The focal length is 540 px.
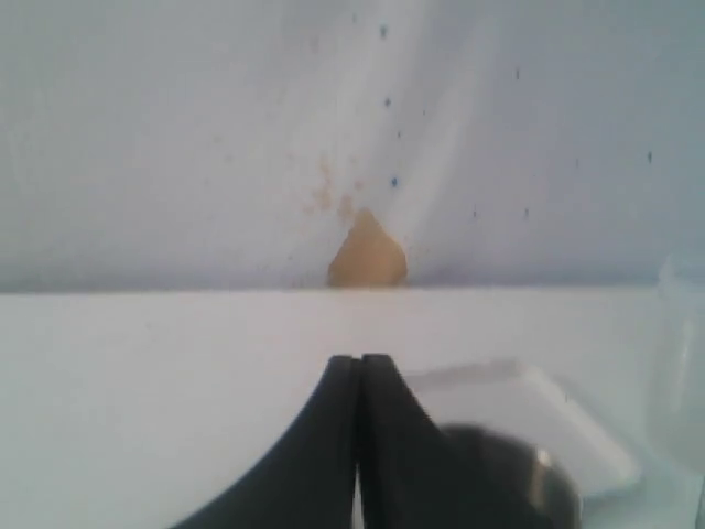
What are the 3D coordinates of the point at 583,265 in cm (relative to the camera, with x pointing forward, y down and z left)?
(79.4, 3.6, -33.8)

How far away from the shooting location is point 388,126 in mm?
704

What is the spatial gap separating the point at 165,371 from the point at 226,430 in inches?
4.62

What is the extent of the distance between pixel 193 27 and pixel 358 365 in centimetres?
63.4

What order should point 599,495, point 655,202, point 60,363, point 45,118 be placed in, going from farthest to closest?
1. point 655,202
2. point 45,118
3. point 60,363
4. point 599,495

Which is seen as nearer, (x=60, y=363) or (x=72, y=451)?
(x=72, y=451)

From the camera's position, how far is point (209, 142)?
693 millimetres

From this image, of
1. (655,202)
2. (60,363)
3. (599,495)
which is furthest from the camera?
(655,202)

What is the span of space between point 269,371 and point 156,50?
404 mm

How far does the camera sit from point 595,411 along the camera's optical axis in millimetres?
487

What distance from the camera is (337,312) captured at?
2.197ft

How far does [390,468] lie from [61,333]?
2.073 ft

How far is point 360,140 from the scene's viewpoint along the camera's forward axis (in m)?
0.708

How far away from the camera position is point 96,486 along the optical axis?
1.283 ft

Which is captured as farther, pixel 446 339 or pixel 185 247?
pixel 185 247

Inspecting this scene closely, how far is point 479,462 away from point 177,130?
56.1cm

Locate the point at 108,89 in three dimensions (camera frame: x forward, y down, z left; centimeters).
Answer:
(66.1, -18.2, 29.3)

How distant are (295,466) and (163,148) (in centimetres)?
67.4

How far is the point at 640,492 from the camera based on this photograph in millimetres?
399

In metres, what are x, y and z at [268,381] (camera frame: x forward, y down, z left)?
(0.522, 0.136, 0.080)

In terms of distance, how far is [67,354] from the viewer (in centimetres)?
56.4

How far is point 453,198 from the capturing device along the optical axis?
0.744 meters

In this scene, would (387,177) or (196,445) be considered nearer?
(196,445)
